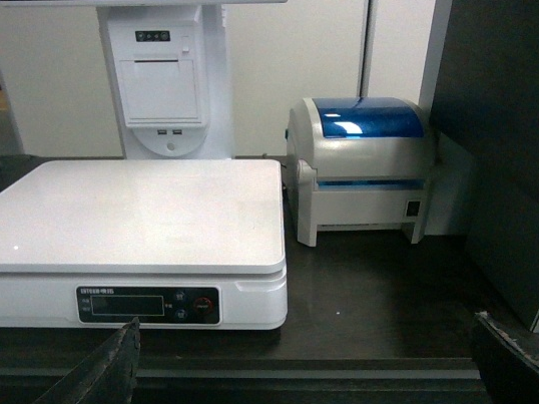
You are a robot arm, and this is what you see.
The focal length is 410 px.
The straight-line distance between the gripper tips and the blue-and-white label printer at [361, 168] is 427 mm.
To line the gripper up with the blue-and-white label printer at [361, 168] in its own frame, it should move 107 mm right and 101 mm down.
